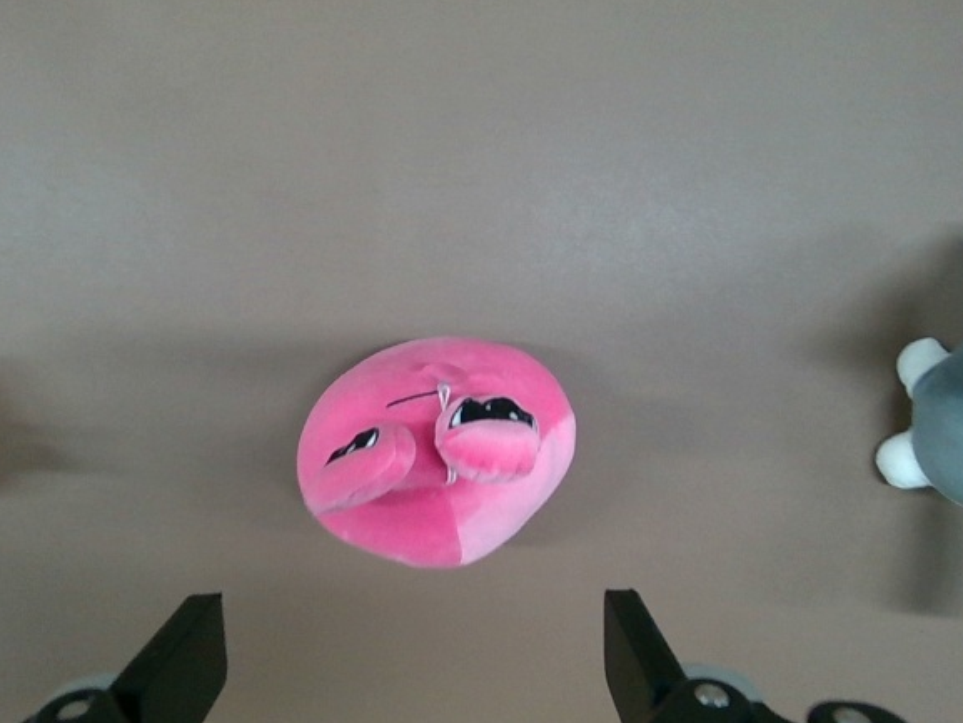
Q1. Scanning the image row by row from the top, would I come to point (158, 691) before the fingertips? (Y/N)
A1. N

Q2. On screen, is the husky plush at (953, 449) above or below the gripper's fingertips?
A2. above

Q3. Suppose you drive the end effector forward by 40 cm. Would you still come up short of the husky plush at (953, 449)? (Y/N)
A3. N

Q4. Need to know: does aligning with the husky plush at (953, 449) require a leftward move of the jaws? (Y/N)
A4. N

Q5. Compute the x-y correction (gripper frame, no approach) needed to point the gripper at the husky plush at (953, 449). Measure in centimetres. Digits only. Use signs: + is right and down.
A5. [33.7, 2.3]

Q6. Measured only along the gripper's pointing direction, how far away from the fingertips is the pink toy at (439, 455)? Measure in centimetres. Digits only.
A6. 19.1

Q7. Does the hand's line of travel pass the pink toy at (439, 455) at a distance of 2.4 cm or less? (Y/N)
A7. Y

